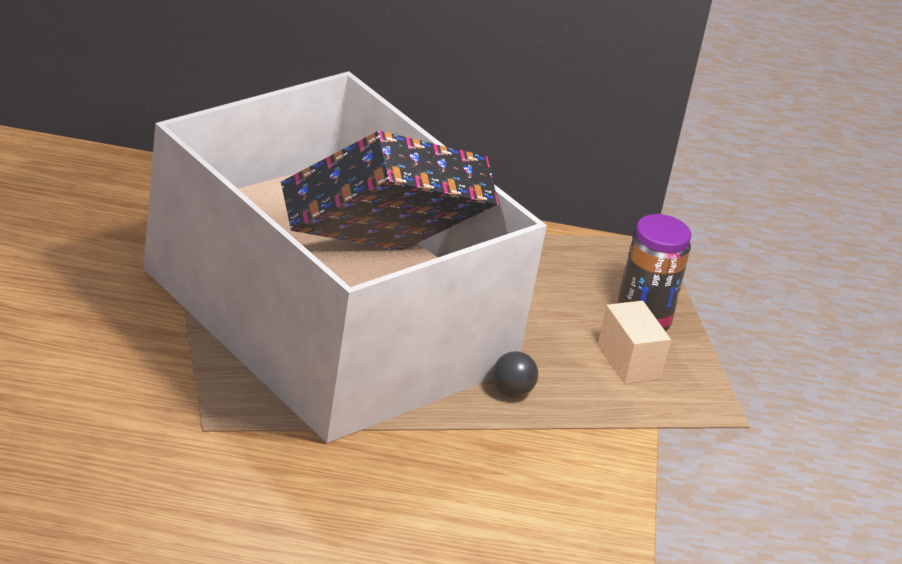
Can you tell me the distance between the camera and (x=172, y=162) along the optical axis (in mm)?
2750

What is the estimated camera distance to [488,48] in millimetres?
3213

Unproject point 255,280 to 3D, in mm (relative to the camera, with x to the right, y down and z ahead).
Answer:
(-234, -2, 2672)

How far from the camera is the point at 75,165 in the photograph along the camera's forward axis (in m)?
3.058

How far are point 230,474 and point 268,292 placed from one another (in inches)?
8.97

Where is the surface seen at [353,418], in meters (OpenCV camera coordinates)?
(-0.116, 0.162, 2.654)

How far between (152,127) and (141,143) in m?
0.035

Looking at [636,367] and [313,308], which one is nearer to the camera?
[313,308]

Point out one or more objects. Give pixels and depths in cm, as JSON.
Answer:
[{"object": "box", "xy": [633, 342], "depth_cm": 279.5}, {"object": "jar", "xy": [656, 265], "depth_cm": 285.8}]

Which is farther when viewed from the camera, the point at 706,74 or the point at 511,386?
the point at 706,74

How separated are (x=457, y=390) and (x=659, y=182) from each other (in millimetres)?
687

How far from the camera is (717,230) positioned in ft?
14.628

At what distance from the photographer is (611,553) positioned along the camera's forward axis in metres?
2.563

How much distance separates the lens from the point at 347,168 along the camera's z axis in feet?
8.571

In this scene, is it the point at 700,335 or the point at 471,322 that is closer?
the point at 471,322

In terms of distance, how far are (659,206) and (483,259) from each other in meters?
0.742

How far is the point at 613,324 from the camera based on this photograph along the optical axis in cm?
284.2

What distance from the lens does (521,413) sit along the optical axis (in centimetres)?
274.8
